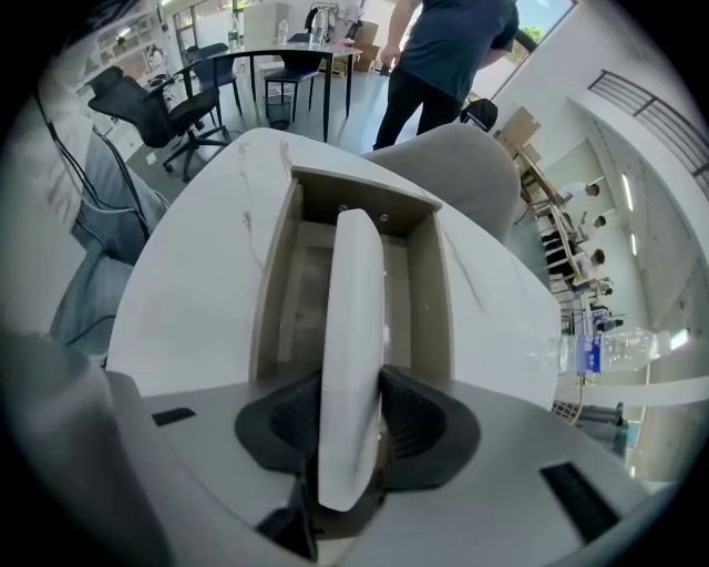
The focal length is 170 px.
### Camera-to-spot at pixel (324, 136) range? (in mm)
1161mm

### what depth is the spot at pixel (460, 181) at
(in mm)
335mm

### What's the z-distance of the spot at pixel (435, 228) from the camera? (in mm)
132mm

### Between the spot at pixel (459, 346) and the spot at pixel (309, 287), which is further from where the shot was taken?
the spot at pixel (459, 346)

### From where this photo was taken, how far away is the spot at pixel (360, 130)? (in mm)
1382mm

### If I'm looking through this camera, how far away is the spot at pixel (386, 207)? (in mm)
127mm

### What's the length of the vector from the spot at pixel (360, 130) to the spot at pixel (309, 287)? (in mm)
2029mm

